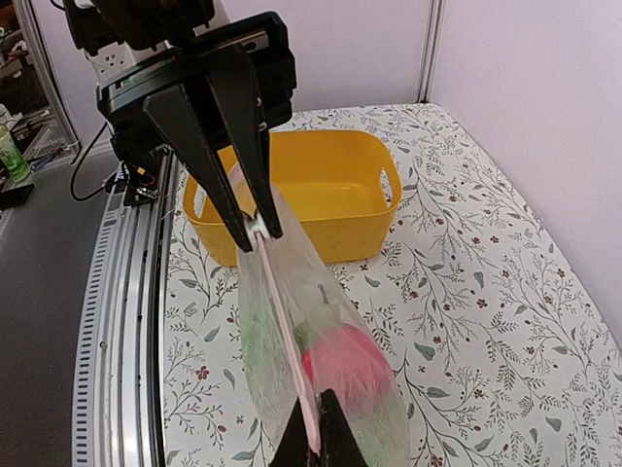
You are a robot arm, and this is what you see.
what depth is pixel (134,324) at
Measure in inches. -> 17.1
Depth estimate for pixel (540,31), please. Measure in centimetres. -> 44.4
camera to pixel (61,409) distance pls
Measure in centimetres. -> 33.4
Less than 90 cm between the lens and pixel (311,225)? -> yes
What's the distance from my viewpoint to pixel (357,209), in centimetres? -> 57.8
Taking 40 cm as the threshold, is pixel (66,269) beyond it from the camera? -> yes
